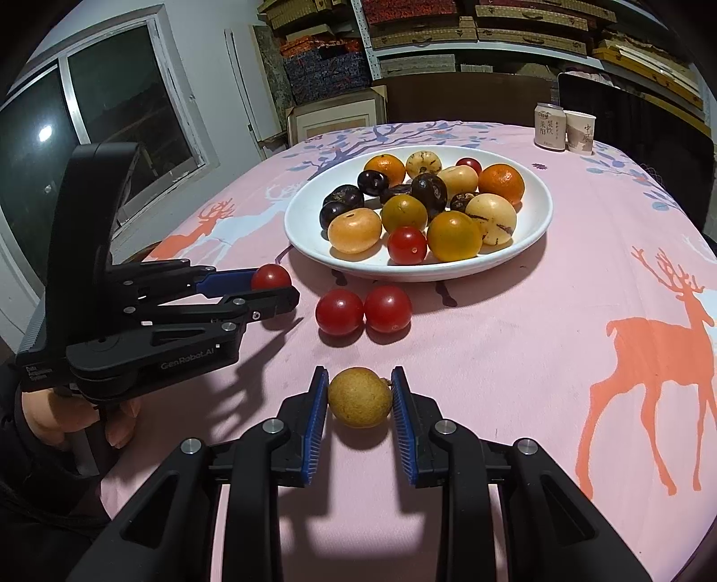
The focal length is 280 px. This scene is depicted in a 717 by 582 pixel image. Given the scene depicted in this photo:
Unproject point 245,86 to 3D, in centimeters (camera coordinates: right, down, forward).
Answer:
(-66.1, -126.3, 110.8)

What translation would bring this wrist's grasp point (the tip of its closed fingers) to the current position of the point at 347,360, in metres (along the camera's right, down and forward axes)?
(-0.009, -0.003, 0.036)

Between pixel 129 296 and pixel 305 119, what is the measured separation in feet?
5.396

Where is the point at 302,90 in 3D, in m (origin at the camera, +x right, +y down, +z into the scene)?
(-0.367, -1.363, 1.326)

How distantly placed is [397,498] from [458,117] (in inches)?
56.70

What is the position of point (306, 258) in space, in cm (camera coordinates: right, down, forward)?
(-5.0, -4.3, 25.1)

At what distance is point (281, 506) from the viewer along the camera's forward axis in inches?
4.26

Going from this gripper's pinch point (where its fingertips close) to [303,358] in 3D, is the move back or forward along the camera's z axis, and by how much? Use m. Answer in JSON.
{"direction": "forward", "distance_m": 0.043}

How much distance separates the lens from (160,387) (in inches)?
3.54

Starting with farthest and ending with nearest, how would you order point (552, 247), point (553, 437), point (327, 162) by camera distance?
point (327, 162), point (552, 247), point (553, 437)

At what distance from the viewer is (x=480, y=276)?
0.188 metres

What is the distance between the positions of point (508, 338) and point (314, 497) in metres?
0.139

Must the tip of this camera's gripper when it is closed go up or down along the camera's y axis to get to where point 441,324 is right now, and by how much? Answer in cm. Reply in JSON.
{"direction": "up", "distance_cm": 2.4}

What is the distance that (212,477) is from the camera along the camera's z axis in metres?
0.063

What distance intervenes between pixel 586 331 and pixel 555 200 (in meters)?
0.192

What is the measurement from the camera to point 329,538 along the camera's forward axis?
0.306ft

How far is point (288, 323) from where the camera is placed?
0.197m

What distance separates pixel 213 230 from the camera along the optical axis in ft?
1.154

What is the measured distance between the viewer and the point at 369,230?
8.10 inches

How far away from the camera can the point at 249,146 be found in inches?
51.83

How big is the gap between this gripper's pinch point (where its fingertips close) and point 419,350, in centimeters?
4.6

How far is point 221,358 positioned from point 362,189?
0.218m

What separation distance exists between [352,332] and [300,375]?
0.043 m

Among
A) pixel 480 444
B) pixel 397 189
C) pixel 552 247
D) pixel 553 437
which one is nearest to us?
pixel 480 444

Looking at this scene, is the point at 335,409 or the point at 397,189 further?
the point at 397,189

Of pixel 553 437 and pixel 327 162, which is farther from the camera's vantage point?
pixel 327 162

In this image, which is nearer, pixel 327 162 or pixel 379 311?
pixel 379 311
